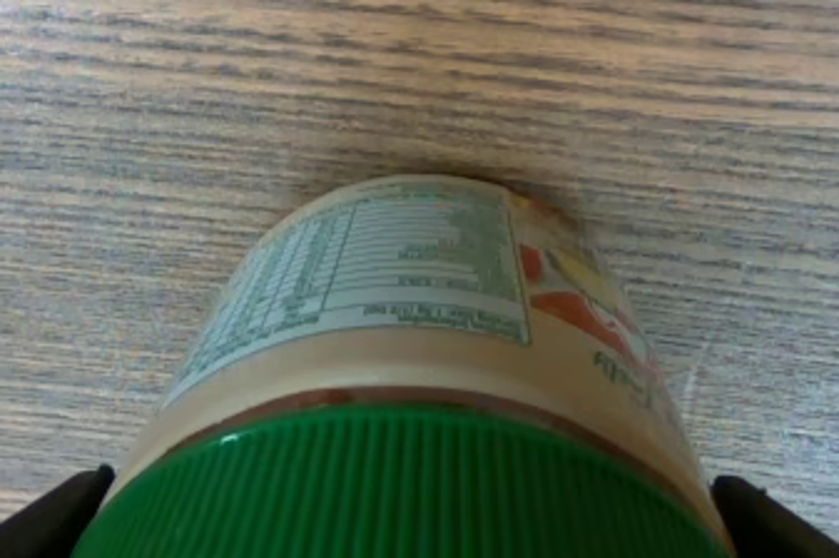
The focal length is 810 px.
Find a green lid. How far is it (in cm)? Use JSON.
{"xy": [359, 534], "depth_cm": 5.2}
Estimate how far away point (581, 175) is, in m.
0.122
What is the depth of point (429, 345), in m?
0.069
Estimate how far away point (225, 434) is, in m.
0.064
